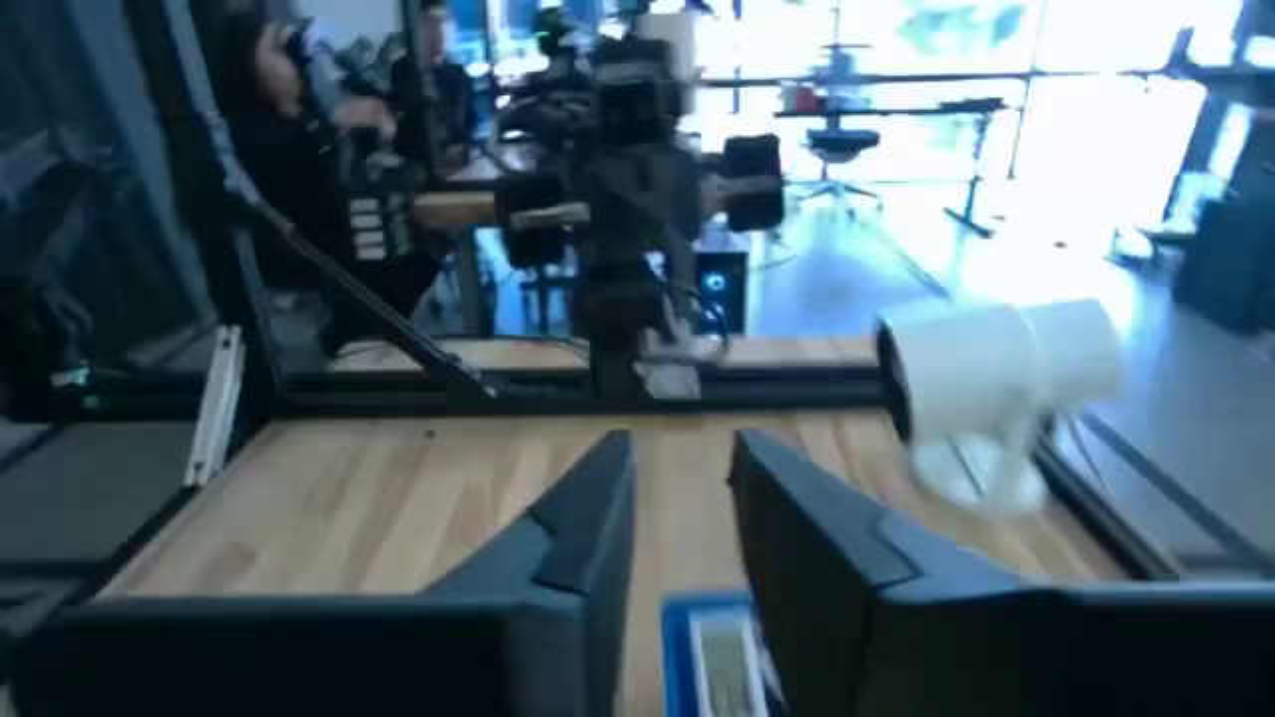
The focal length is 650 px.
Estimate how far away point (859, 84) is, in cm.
391.1
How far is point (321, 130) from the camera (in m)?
1.581
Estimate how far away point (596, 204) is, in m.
0.397
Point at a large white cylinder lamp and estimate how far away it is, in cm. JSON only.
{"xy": [989, 365], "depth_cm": 46.5}
